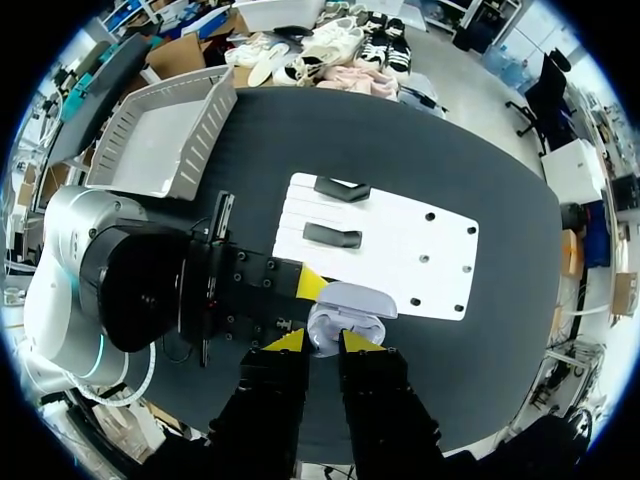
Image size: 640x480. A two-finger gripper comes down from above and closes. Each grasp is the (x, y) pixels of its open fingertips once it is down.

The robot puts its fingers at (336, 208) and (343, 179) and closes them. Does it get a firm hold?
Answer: Yes

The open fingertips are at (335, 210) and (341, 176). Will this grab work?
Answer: Yes

